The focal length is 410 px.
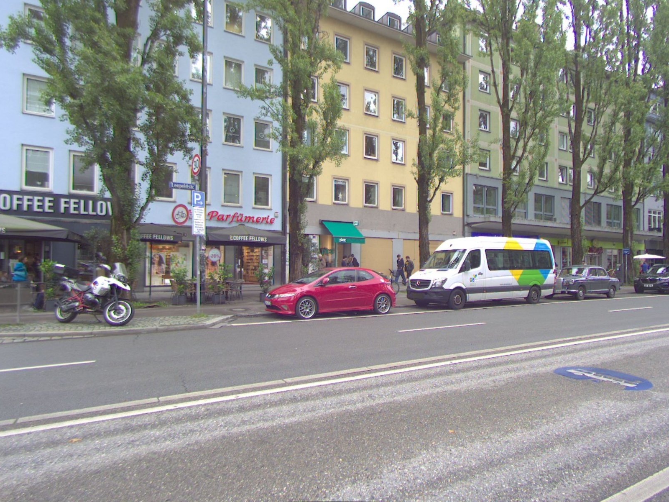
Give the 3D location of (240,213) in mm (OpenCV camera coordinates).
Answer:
(-5058, -1936, 22240)

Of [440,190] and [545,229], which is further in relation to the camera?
[545,229]

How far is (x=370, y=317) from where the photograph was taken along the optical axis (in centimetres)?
1123

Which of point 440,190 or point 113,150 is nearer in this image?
point 113,150

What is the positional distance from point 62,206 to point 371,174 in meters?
16.9

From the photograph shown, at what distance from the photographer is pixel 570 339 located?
707cm

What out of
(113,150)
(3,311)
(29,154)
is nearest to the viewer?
(3,311)

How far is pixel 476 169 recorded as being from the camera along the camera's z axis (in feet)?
103

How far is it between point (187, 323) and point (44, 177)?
52.1 ft

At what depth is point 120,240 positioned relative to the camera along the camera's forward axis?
13900 millimetres

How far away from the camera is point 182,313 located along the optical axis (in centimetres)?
1137

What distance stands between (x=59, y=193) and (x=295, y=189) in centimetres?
1046

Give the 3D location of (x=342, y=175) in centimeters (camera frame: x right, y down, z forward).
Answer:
(48, -447, 2559)

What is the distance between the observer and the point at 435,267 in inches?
570

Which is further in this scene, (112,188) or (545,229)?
(545,229)

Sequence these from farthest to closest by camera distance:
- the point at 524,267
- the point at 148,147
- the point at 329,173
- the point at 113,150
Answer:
the point at 329,173
the point at 524,267
the point at 148,147
the point at 113,150

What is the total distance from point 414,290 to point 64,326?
10.3 metres

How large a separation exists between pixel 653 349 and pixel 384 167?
21878 millimetres

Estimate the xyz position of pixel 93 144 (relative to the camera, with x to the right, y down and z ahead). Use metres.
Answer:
(-7.25, -3.08, 12.45)

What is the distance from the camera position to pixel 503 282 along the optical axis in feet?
51.3

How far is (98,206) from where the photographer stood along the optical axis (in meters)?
18.8

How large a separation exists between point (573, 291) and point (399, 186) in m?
12.8

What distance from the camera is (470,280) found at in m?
14.7
